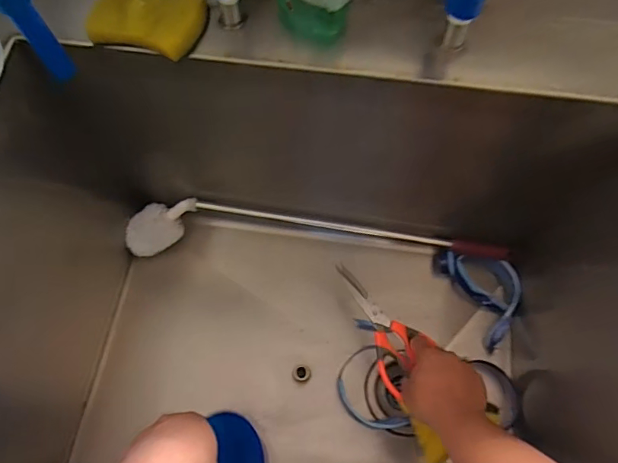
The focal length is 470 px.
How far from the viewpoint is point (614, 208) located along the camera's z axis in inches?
19.17

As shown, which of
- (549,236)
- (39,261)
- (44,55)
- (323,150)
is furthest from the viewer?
(323,150)

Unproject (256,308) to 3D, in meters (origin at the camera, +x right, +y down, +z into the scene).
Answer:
(-0.081, 0.118, 0.718)

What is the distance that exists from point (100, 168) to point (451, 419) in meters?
0.54

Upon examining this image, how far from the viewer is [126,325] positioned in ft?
2.34

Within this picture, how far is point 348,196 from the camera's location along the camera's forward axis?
91.5cm

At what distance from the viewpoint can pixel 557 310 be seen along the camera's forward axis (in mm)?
610

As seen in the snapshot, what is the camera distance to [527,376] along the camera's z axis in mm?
659

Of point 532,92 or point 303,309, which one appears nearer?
point 532,92

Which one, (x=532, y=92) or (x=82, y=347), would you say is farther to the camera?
(x=82, y=347)

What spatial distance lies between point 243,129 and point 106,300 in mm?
382

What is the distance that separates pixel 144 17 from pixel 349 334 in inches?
20.16

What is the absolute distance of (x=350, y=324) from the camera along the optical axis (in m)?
0.73

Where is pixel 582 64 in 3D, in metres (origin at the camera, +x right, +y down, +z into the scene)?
(0.272, -0.166, 0.464)

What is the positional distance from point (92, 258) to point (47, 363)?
5.89 inches

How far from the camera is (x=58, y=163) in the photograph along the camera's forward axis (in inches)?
22.55

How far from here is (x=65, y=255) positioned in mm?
612

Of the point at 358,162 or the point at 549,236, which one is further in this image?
the point at 358,162

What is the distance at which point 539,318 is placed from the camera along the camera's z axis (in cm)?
65.3

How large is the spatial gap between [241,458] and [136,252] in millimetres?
334

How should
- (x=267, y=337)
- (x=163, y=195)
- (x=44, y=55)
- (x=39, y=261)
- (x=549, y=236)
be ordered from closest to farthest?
(x=44, y=55), (x=39, y=261), (x=549, y=236), (x=267, y=337), (x=163, y=195)

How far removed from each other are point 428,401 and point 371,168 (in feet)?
1.64

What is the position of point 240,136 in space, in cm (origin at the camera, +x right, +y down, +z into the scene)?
(-12.8, -17.7, 86.6)
